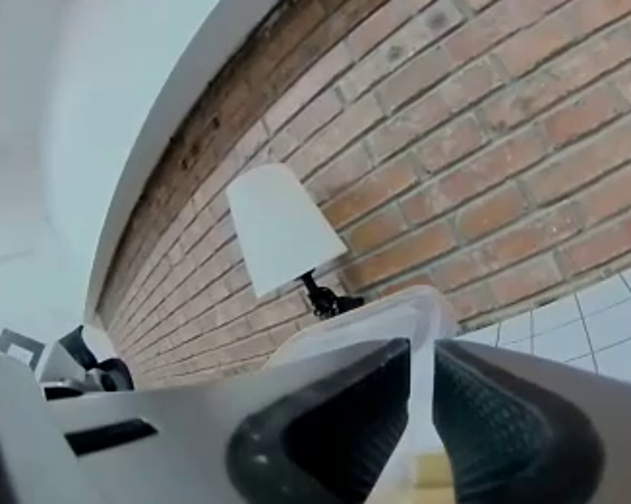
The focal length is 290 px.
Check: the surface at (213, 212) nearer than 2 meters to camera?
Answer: Yes.
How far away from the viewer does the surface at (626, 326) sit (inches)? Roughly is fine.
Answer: About 7 inches.
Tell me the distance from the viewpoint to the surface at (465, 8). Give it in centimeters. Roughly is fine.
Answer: About 29 centimeters.
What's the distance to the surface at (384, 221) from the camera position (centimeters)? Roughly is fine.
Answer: About 48 centimeters.
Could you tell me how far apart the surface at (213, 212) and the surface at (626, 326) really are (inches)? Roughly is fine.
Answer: About 34 inches.
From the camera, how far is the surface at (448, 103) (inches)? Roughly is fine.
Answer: About 14 inches.
